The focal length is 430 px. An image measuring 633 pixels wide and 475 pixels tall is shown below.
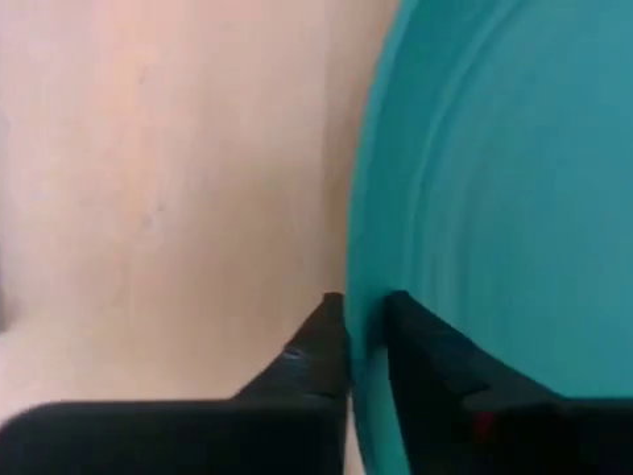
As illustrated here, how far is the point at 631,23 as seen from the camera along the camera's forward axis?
0.344ft

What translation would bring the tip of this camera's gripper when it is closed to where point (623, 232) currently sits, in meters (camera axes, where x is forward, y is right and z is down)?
(0.001, 0.068, -0.021)

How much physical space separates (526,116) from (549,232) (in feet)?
0.098

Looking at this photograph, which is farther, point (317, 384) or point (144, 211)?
point (144, 211)

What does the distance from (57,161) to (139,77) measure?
0.027 meters

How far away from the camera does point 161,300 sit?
10.5 centimetres

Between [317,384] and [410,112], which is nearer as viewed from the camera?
[317,384]

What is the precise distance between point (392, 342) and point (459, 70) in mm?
66

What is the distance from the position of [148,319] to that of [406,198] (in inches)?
2.73

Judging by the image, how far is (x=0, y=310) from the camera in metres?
0.101

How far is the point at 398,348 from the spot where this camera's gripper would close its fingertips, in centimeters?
2.6

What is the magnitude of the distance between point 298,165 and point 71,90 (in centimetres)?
5.3

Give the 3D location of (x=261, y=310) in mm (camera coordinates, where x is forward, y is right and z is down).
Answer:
(107, -14, 18)

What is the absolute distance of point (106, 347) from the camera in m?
0.105

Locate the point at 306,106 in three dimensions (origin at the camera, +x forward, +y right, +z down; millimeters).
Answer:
(103, -2, -31)

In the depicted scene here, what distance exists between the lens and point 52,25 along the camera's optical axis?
0.095 meters

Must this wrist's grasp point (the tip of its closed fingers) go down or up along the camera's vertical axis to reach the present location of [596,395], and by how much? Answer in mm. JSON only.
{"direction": "down", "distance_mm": 23}

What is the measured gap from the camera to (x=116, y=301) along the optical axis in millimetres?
103

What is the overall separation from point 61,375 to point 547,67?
0.141 meters

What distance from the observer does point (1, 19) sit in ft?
0.308

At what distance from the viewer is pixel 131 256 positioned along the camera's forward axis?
0.103 m

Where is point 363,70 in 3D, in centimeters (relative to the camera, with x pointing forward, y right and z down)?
(10.3, 1.1, -4.0)

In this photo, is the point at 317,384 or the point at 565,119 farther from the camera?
the point at 565,119

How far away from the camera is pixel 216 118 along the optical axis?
10.1 cm

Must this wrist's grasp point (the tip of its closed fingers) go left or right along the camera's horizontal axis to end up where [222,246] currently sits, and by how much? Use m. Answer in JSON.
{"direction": "left", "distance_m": 0.036}
